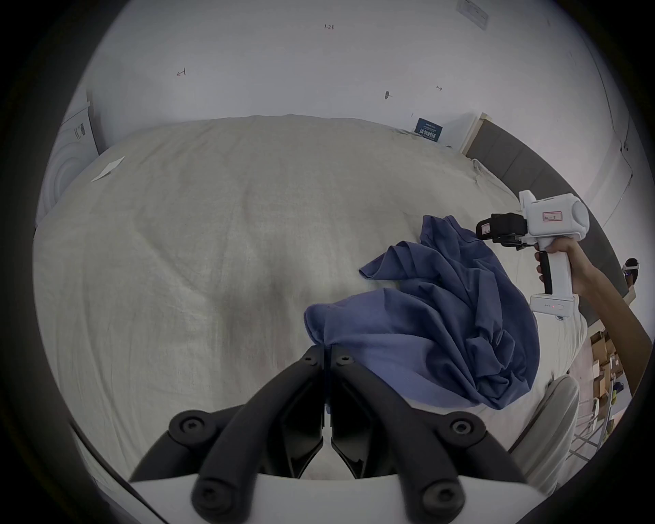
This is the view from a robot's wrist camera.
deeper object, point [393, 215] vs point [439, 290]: point [393, 215]
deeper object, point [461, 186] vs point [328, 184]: point [461, 186]
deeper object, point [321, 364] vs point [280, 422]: point [321, 364]
